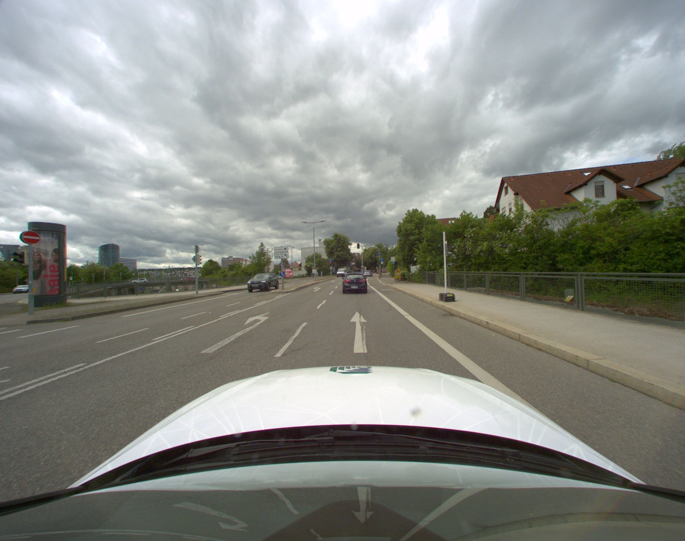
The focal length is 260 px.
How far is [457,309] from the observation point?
8909 mm

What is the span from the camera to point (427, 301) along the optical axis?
12.0 meters

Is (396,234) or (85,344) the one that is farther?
(396,234)

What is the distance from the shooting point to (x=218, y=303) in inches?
571

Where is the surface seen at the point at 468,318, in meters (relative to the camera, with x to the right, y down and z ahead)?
(3.69, 1.47, 7.77)

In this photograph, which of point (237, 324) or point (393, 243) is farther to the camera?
point (393, 243)

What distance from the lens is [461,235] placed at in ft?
72.8

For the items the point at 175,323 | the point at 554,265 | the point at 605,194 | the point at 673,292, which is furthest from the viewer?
the point at 605,194

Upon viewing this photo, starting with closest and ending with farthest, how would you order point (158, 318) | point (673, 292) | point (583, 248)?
point (158, 318) < point (673, 292) < point (583, 248)

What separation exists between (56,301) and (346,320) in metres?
18.2

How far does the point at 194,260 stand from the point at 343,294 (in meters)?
12.6

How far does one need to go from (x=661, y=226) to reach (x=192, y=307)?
2392 cm

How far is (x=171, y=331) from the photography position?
715cm

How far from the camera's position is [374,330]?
677 cm

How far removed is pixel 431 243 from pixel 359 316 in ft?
64.8

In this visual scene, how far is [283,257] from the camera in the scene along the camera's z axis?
19870 mm

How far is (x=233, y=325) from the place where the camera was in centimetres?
744

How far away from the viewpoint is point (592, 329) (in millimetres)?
5380

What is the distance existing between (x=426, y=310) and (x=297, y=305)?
5791 millimetres

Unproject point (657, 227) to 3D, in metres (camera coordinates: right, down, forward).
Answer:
(15.69, -2.10, 12.96)

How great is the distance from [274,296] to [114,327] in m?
9.03

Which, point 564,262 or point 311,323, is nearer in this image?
point 311,323

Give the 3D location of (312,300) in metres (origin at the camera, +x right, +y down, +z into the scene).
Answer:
(-1.87, 1.69, 13.83)
